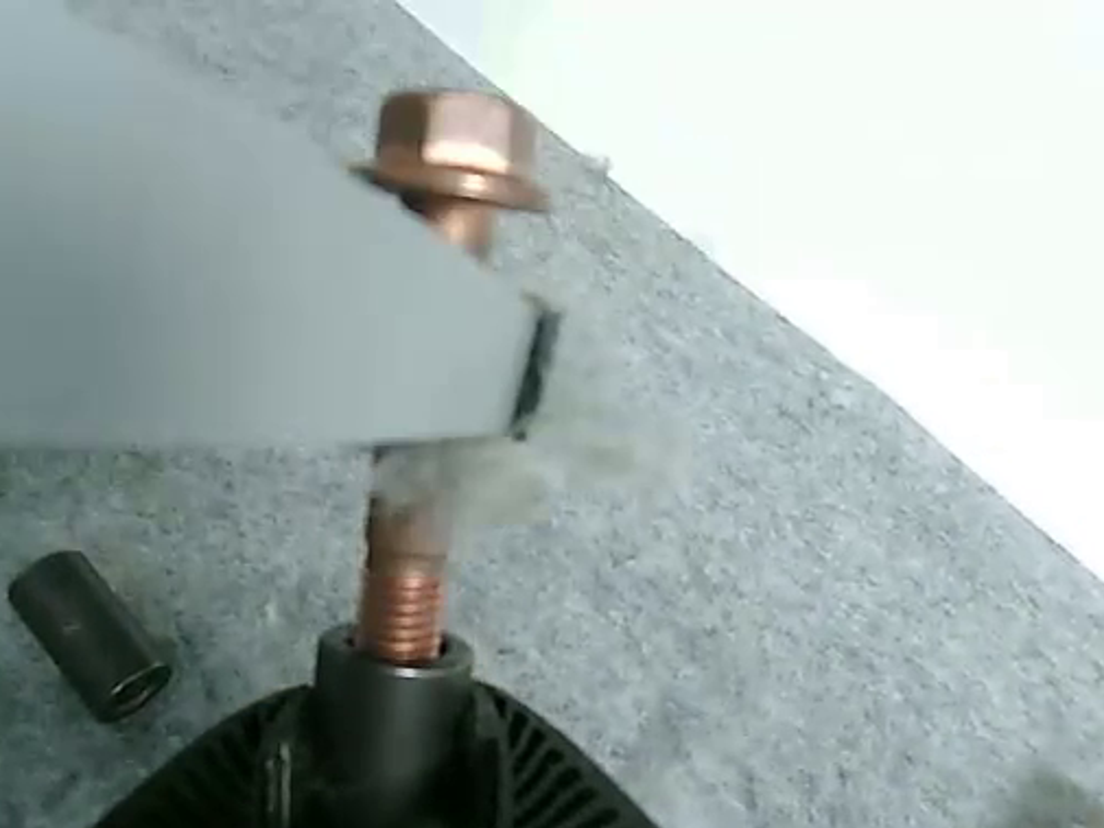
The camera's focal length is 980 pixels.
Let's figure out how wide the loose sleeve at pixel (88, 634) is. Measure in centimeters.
1.8 cm

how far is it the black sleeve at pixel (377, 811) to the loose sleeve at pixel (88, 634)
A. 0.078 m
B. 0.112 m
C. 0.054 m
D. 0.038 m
B

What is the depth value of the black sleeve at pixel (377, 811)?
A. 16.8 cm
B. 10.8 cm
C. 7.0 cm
B

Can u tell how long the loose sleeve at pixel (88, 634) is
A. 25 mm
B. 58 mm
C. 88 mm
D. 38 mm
D

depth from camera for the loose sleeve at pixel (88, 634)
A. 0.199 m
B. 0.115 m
A

